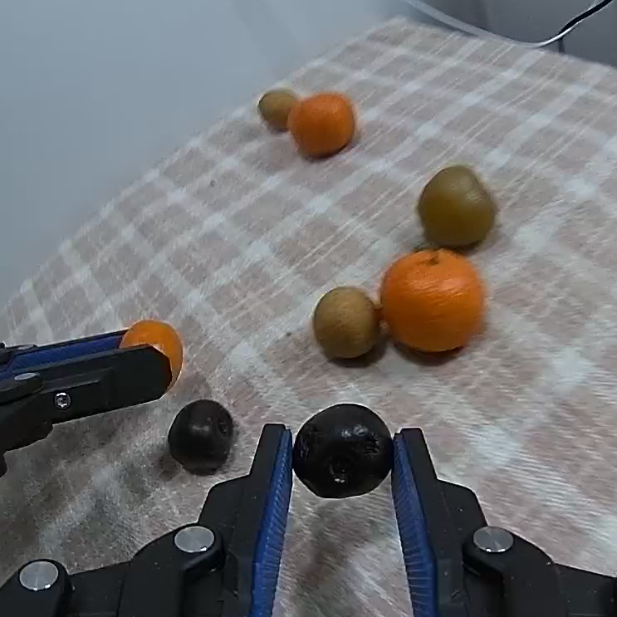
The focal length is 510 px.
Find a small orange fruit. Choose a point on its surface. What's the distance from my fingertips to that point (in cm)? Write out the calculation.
Where the fingertips would meet: at (341, 453), depth ≈ 12.9 cm
Small orange fruit: at (431, 296), depth ≈ 16.4 cm
Ahead = object depth − fingertip depth = 16.4 − 12.9 = 3.5 cm
Right of the fingertips ≈ 2.9 cm
Down from the fingertips ≈ -4.2 cm
Straight-line distance = √(ahead² + right² + down²) = √(3.5² + 2.9² + (-4.2)²) = 6.2 cm
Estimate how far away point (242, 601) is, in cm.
6.8
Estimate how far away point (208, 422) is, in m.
0.169
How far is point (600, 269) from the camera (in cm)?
17.7
